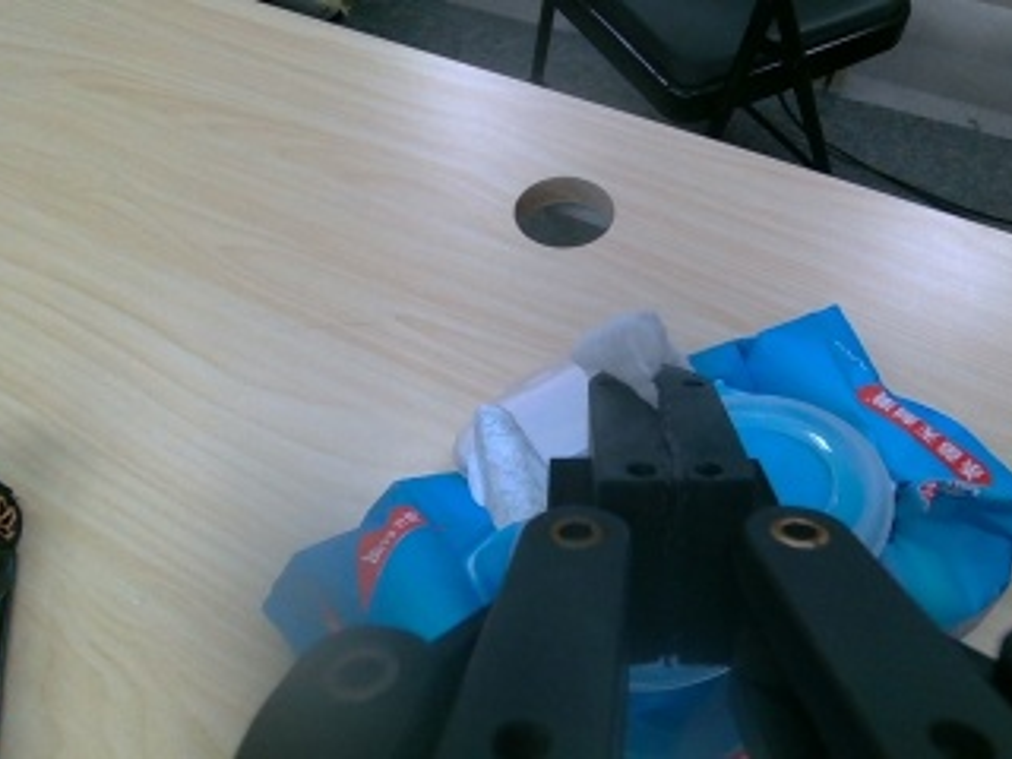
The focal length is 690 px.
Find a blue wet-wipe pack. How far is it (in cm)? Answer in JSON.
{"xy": [972, 520], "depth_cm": 20.8}
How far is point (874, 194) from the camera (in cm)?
35.0
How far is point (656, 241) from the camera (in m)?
0.330
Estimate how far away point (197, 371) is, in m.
0.290
